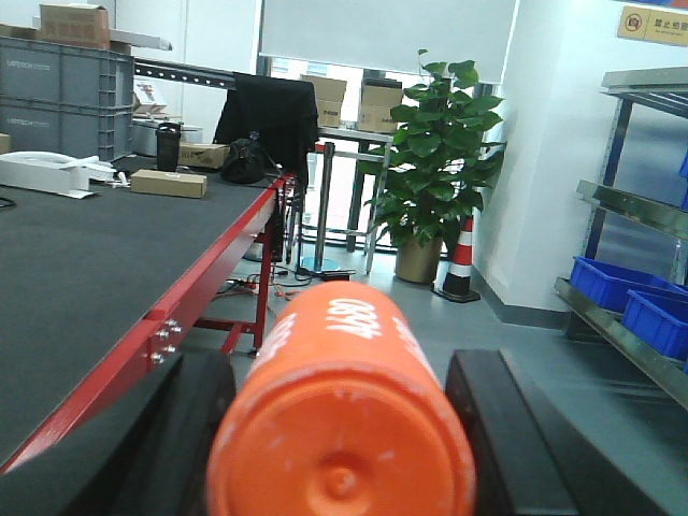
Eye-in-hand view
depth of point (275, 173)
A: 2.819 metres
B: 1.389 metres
A: 2.819 metres
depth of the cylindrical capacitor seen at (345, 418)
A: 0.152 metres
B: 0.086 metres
B: 0.086 metres
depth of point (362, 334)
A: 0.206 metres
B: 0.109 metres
B: 0.109 metres
